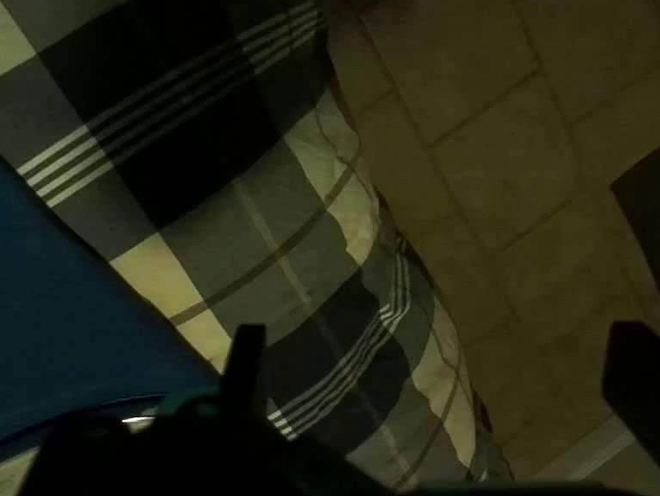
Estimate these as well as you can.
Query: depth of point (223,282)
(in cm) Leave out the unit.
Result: 55.7
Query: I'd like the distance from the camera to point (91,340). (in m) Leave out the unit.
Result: 0.512
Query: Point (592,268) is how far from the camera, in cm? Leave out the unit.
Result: 168.1
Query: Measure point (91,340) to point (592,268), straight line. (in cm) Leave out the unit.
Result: 146.7
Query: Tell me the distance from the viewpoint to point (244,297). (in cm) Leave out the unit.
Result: 56.7
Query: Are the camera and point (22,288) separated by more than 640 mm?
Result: No
